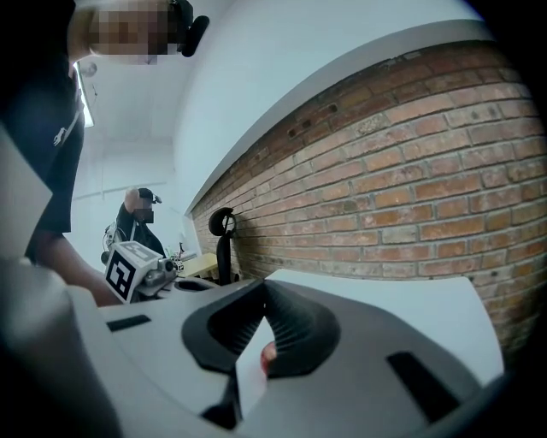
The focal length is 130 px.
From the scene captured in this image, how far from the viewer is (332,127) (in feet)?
1.219

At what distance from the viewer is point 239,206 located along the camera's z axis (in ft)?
2.848

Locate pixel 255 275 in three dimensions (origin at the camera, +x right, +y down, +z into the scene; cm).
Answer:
(-11.4, 42.3, 88.6)

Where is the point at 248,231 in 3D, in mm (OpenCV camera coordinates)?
(-155, 93, 845)

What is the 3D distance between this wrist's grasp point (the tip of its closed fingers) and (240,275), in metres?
1.106

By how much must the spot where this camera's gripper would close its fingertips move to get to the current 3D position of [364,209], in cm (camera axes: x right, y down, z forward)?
(30.0, -7.9, 25.3)

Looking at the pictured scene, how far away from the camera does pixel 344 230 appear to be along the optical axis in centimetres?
41.9

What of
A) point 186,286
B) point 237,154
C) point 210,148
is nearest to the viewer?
point 186,286

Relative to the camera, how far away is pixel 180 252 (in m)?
1.701

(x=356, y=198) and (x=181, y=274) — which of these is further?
(x=181, y=274)

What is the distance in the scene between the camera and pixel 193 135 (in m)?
0.949

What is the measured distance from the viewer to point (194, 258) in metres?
1.319

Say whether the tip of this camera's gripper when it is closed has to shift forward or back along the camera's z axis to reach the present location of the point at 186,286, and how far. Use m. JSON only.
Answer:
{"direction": "forward", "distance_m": 0.089}

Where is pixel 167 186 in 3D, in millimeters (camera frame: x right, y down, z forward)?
(-1806, -526, 1855)

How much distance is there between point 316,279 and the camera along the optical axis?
0.491 m

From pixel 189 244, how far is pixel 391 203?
2.430 meters

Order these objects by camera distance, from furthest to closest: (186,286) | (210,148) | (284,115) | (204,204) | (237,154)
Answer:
(204,204) > (210,148) > (237,154) > (284,115) > (186,286)

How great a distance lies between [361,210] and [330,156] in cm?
20.8

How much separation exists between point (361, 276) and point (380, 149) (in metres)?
0.425

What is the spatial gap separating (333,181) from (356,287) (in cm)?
37.0

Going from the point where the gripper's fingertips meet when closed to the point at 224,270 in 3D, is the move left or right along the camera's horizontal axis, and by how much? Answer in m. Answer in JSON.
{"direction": "left", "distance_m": 0.229}

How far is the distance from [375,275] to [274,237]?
1.562ft

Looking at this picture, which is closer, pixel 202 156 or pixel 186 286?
pixel 186 286

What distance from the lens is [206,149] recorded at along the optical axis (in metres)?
0.782

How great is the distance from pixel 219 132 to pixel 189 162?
0.769 metres

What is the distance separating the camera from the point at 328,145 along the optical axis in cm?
39.8
